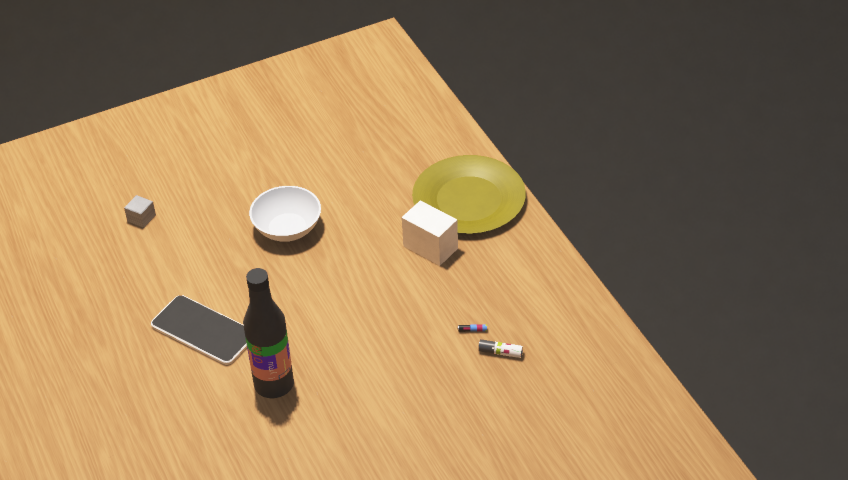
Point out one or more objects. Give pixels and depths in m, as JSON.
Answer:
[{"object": "cube", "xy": [140, 211], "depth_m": 2.594}, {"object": "bowl", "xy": [285, 213], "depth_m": 2.622}]

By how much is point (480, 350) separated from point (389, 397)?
0.517 feet

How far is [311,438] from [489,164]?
0.62m

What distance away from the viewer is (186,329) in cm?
244.5

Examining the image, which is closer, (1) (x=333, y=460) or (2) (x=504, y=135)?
(1) (x=333, y=460)

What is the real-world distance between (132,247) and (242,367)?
0.33 metres

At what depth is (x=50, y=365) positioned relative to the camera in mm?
2414

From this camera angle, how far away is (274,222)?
8.557 feet

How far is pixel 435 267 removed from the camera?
253.0 centimetres

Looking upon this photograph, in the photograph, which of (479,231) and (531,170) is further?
(531,170)

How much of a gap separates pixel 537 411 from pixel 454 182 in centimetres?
49.8

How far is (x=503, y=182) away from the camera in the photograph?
8.690 ft

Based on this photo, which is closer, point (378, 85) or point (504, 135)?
point (378, 85)

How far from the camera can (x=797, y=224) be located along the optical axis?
3495 millimetres

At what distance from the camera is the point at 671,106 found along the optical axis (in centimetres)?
378.6

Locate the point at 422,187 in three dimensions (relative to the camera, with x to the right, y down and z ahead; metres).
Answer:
(-0.002, -0.087, 2.642)

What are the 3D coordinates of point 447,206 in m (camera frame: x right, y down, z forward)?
(0.039, -0.055, 2.621)

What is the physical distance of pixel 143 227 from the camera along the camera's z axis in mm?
2613
